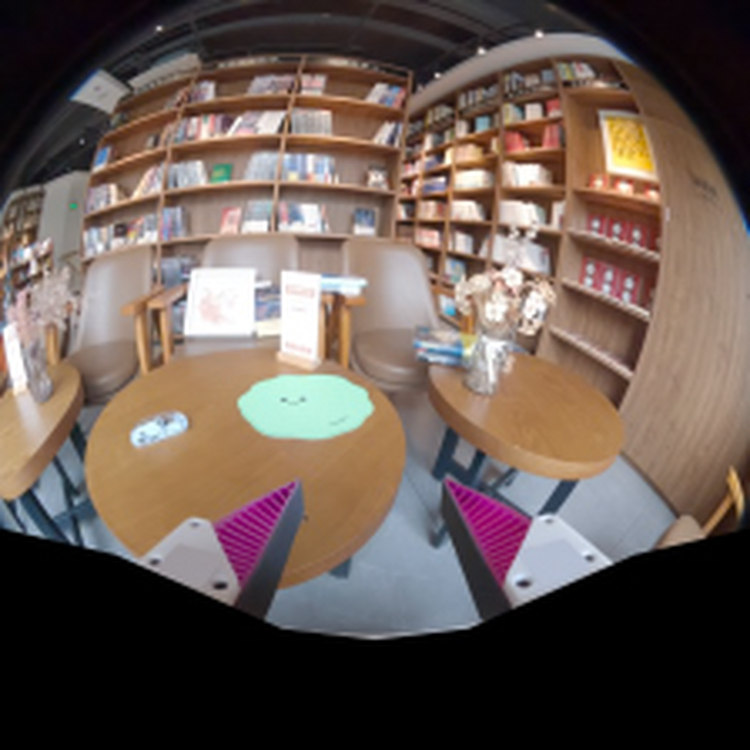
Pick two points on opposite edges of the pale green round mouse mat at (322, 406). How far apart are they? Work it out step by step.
Real span ≈ 25.3 cm
Edges: (239, 406), (373, 406)
Span in pixels = 373 − 239 = 134 px
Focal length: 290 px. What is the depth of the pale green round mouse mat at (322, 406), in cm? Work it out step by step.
Depth = focal length × real span / span in pixels = 290 × 25.3 / 134 = 54.8 cm
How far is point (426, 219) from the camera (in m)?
3.442
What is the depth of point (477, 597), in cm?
7.7
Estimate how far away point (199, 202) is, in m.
1.674
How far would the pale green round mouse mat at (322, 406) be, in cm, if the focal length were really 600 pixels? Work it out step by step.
Depth = focal length × real span / span in pixels = 600 × 25.3 / 134 = 113.3 cm
